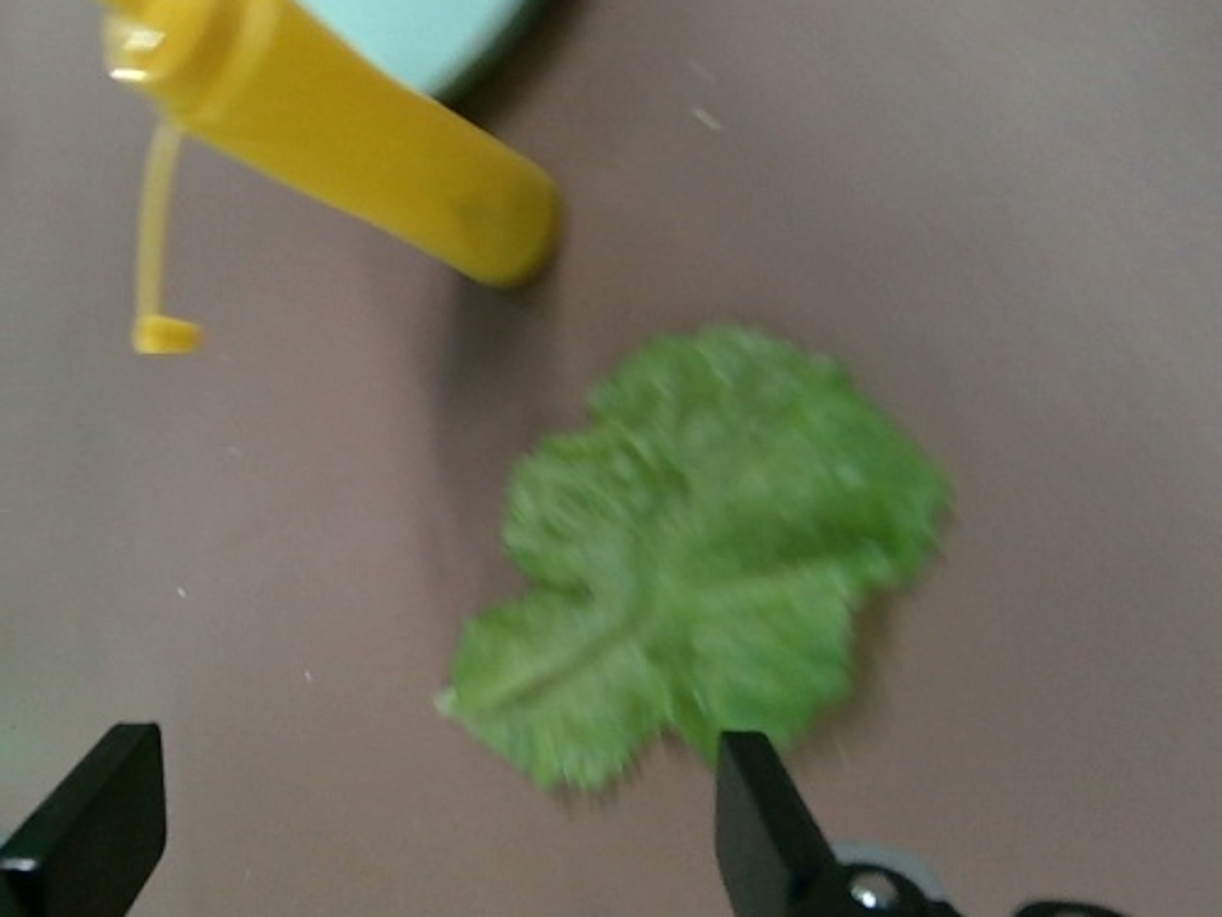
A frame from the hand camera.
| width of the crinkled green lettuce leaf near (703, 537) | 10.9 cm |
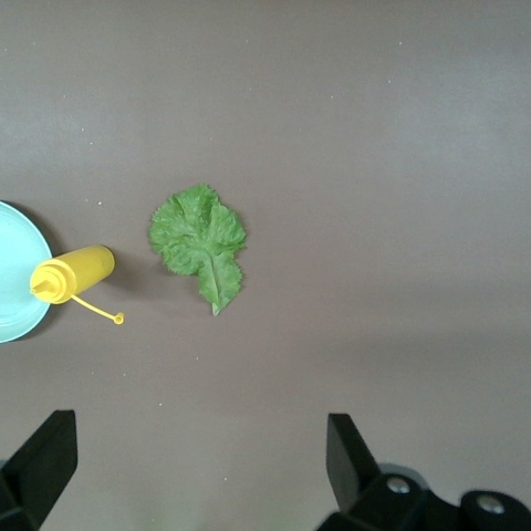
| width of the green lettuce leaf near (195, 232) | 14.1 cm |
